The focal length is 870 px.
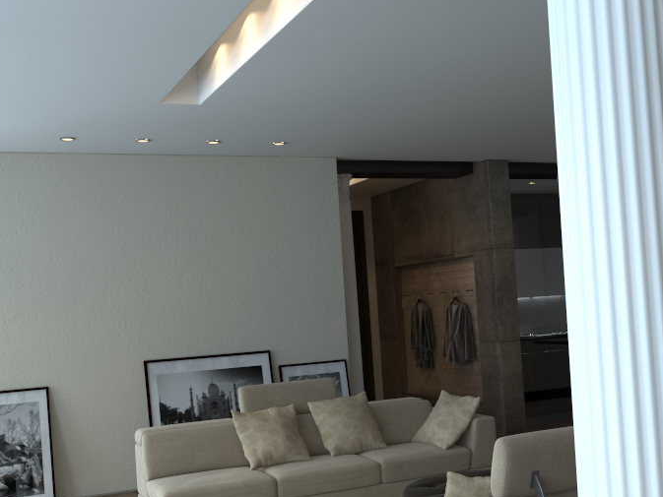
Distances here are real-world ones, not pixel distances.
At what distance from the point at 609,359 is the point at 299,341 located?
740 centimetres

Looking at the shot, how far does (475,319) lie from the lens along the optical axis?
993 centimetres

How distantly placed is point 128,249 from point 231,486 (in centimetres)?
284

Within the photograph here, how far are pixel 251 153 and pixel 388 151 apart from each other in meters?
1.35

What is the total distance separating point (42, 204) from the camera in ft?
25.0

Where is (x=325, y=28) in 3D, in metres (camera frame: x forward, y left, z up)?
(4.71, 0.03, 1.17)

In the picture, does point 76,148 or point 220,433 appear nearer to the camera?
point 220,433

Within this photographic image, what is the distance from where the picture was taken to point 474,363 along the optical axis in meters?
9.97

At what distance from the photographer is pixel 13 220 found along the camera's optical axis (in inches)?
296

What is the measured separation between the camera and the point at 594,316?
3.64ft

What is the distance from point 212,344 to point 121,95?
9.56 feet

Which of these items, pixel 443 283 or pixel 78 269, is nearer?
pixel 78 269

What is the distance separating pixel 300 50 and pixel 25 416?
4.16 metres

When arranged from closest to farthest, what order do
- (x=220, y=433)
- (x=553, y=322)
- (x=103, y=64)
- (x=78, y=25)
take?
(x=78, y=25), (x=103, y=64), (x=220, y=433), (x=553, y=322)

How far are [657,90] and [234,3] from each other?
3426 mm

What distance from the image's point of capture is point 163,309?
7.94m

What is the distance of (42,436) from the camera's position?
7.36 meters

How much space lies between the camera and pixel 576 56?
113cm

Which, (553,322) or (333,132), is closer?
(333,132)

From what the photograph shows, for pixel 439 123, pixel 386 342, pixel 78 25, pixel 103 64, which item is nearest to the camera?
pixel 78 25

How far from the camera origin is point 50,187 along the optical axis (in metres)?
7.66

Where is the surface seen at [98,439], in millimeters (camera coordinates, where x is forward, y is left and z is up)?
(7616, 2028, -1663)

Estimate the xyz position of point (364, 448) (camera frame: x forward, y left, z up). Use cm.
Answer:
(661, -25, -153)
